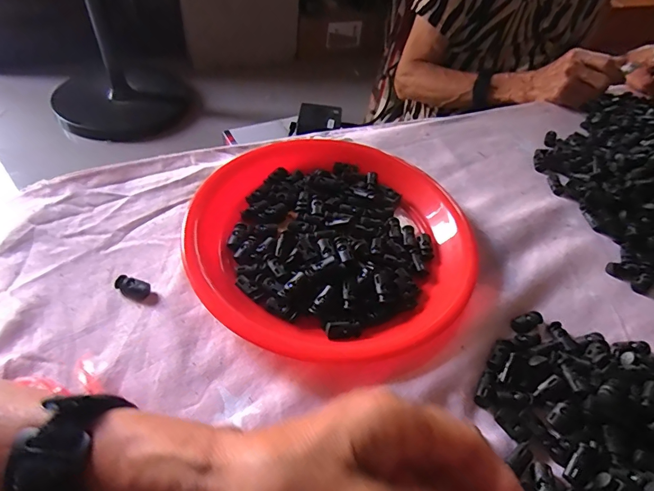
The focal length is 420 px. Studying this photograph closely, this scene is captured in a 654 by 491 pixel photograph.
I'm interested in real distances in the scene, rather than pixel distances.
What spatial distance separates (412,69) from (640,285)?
52.2cm

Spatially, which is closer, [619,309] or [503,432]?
[503,432]

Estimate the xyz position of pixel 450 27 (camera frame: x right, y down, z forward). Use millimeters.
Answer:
(214, -377, 728)

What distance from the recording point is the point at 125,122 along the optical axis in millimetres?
1368

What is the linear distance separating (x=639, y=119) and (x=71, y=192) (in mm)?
686

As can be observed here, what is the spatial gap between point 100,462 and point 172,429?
0.033 m

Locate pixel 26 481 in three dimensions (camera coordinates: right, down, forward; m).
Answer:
(-0.132, 0.104, 0.186)

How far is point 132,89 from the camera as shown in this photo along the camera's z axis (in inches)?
53.49

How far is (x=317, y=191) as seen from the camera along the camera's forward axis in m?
0.428

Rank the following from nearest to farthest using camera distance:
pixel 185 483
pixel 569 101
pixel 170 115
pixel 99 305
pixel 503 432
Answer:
pixel 185 483, pixel 503 432, pixel 99 305, pixel 569 101, pixel 170 115

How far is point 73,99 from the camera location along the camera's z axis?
1216 mm

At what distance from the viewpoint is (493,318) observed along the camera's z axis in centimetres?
35.8

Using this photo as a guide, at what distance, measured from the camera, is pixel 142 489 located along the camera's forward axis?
17.9 centimetres

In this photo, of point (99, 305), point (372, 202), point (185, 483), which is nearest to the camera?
point (185, 483)

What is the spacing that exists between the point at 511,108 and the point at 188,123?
1.014 m

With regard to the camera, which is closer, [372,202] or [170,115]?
[372,202]

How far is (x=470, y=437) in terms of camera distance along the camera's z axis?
200 mm

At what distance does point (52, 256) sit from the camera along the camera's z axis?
0.357 m

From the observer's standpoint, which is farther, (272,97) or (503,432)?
(272,97)

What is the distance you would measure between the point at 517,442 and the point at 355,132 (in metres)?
0.386

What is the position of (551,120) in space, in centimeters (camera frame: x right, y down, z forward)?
(30.8, -17.2, 57.9)

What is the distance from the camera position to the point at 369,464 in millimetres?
184

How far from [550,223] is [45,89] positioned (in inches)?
56.83
